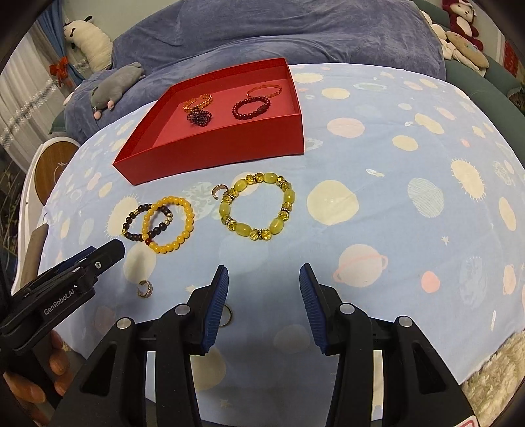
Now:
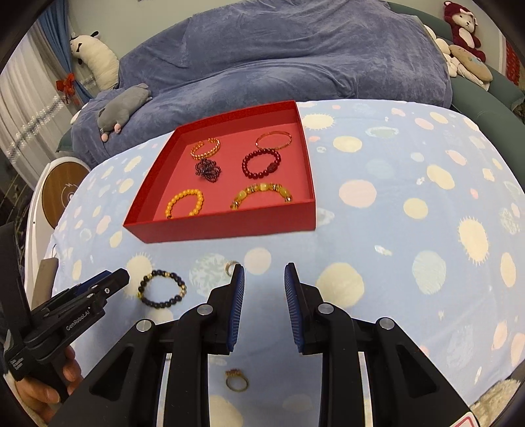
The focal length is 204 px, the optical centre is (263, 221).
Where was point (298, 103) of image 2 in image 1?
[288, 65]
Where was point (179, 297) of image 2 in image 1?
[164, 225]
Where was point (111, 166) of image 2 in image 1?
[104, 133]
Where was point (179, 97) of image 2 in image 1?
[173, 72]
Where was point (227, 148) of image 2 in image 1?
[218, 101]
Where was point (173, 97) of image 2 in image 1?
[167, 73]
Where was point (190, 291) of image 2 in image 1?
[175, 218]
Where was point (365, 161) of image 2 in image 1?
[352, 105]
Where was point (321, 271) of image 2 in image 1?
[312, 188]
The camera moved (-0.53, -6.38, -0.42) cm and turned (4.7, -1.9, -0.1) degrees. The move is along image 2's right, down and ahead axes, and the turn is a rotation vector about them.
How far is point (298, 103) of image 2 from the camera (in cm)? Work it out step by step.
Match in image 1: (288, 65)
Lens distortion: too large to triangulate
Estimated depth ≈ 40.1 cm
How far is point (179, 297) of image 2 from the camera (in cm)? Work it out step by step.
Match in image 1: (164, 225)
Lens distortion: too large to triangulate
Estimated depth ≈ 20.1 cm
